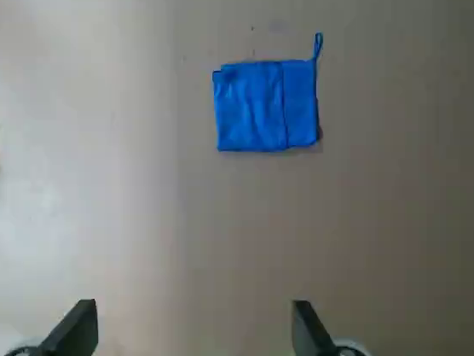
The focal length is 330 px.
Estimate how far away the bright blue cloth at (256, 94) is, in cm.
55.6
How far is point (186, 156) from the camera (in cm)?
58.1
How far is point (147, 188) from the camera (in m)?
0.59
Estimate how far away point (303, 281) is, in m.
0.61
